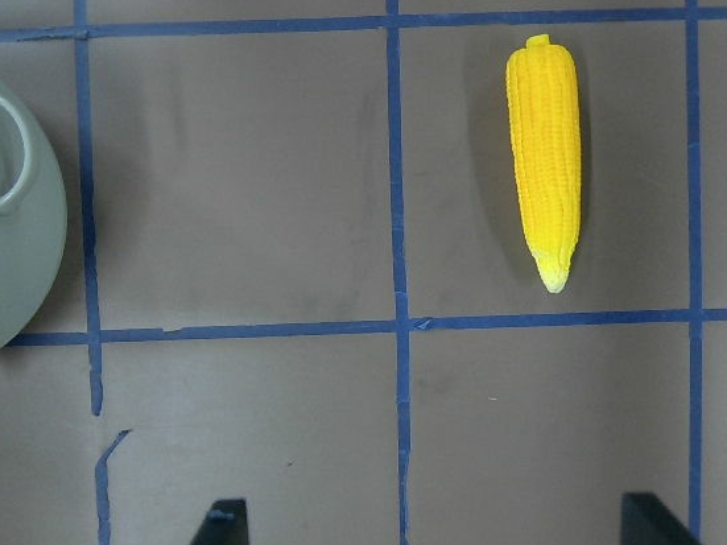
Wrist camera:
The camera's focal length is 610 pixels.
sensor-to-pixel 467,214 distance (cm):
48
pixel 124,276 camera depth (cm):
49
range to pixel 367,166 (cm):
48
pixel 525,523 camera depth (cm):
49
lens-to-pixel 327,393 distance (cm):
49
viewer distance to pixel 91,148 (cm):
49
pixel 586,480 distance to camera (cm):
49
